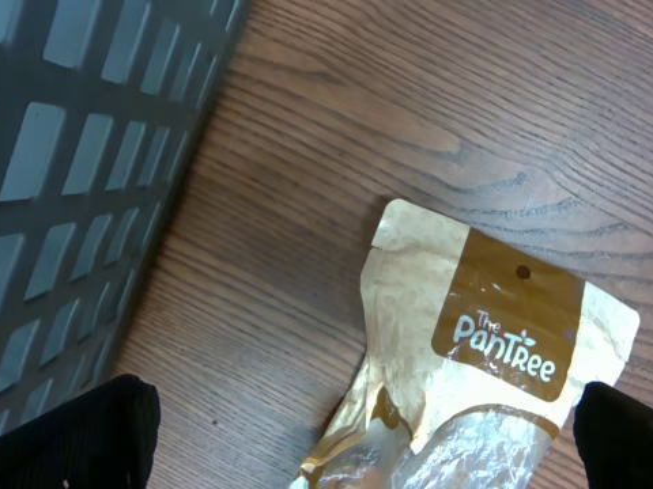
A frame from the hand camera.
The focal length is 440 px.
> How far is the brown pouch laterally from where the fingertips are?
63 mm to the right
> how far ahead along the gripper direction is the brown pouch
99 mm
